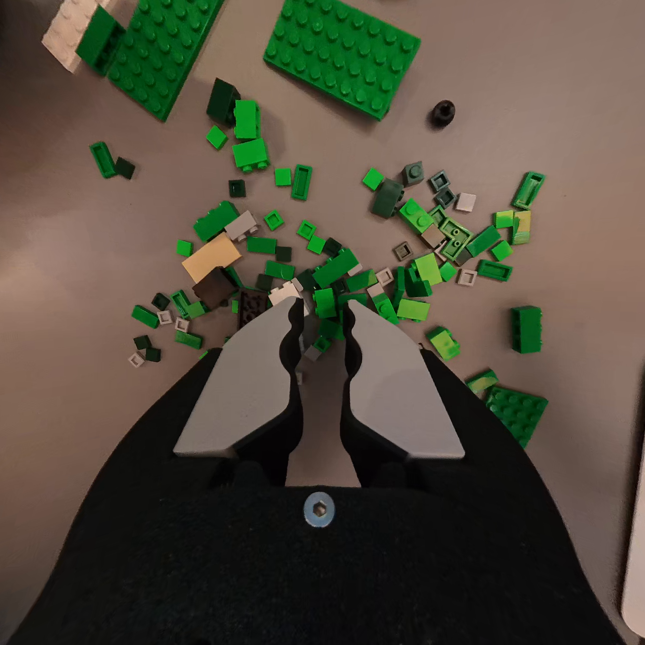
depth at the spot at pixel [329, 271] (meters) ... 0.143
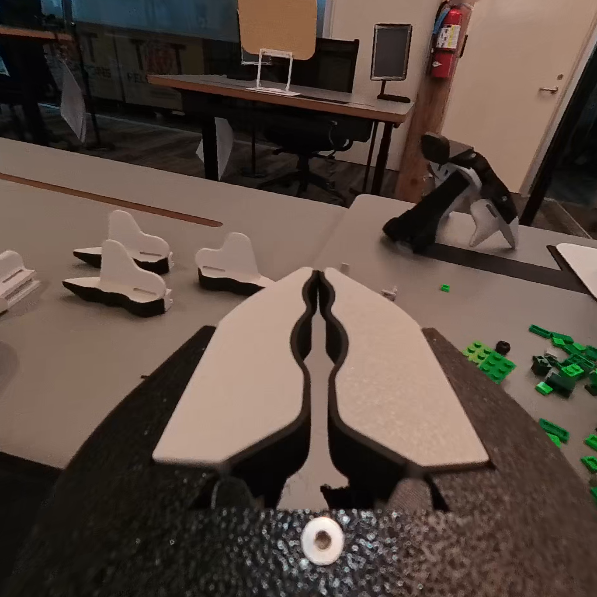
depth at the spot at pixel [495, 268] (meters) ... 0.384
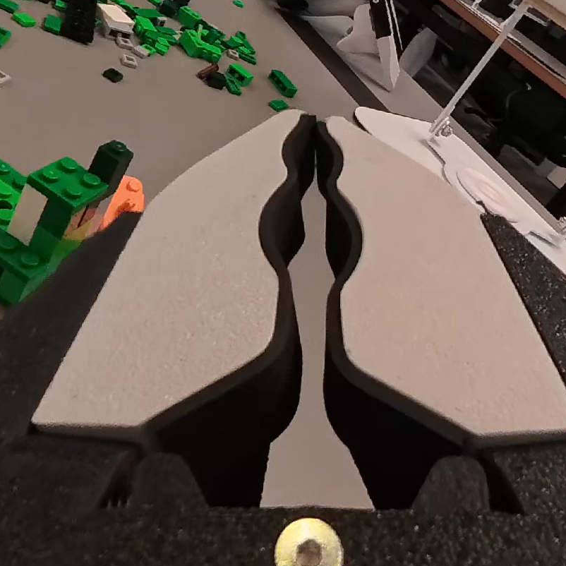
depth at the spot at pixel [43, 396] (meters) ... 0.072
